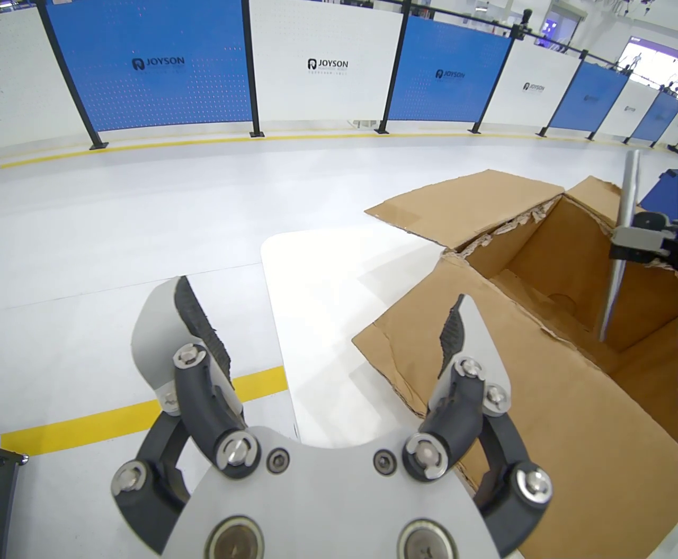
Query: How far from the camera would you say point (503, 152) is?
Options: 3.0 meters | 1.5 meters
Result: 3.0 meters
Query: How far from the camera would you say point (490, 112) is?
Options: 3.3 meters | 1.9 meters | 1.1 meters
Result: 3.3 meters
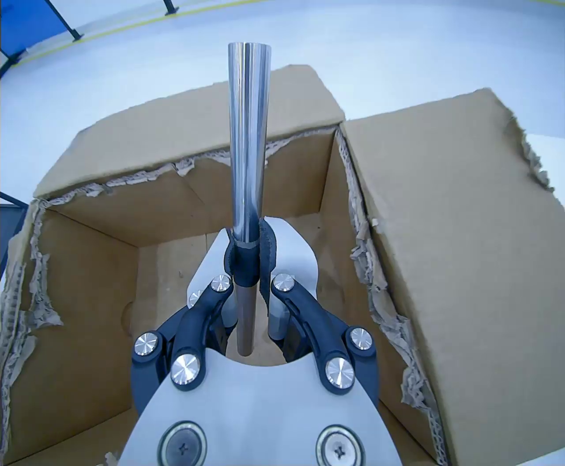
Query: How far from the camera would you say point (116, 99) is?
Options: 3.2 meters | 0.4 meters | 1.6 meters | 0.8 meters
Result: 1.6 meters
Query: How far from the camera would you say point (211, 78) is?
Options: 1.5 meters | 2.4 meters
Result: 1.5 meters
